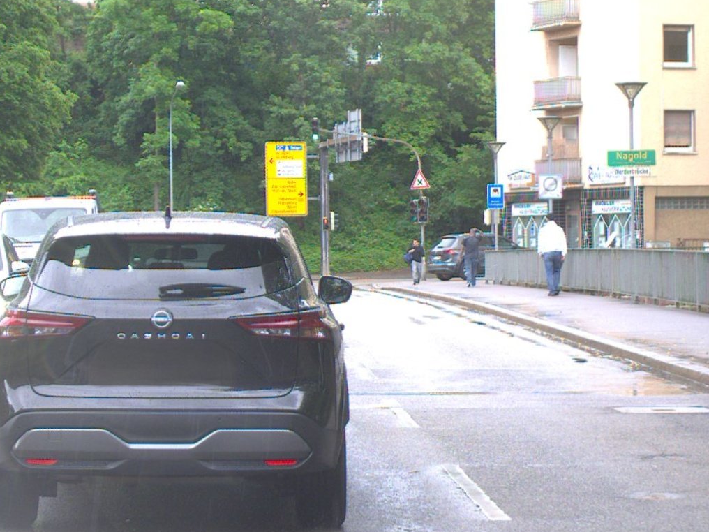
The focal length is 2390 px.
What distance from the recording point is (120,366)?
10.8 metres

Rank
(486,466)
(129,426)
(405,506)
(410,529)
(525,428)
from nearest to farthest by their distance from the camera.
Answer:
(129,426) < (410,529) < (405,506) < (486,466) < (525,428)

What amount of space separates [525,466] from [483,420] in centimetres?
371

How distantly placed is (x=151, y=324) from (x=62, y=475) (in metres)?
0.81

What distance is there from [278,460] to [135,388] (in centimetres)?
73

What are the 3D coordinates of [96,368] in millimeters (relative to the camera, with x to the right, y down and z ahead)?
(-1203, 476, 11111)

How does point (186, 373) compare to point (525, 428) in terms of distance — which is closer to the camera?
point (186, 373)

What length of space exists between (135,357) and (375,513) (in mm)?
2437

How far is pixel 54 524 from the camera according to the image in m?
11.5

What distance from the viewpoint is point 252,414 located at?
11.1m

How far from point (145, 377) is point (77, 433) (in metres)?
0.41

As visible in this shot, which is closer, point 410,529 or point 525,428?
point 410,529

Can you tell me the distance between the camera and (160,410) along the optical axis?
11.0 meters

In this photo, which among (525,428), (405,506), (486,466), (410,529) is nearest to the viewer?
(410,529)

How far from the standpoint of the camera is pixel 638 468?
15.6 m

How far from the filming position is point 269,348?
1111cm

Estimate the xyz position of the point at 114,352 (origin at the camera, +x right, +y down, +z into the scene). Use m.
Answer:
(-1.12, 0.40, 11.10)

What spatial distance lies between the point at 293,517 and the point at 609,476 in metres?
4.54

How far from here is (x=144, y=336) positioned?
11.1 meters

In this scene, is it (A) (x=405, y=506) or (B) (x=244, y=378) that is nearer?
(B) (x=244, y=378)

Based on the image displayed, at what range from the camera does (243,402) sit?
438 inches

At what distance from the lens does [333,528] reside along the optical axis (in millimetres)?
11083

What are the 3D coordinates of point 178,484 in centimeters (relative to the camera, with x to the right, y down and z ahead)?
(-81, 100, 1103)
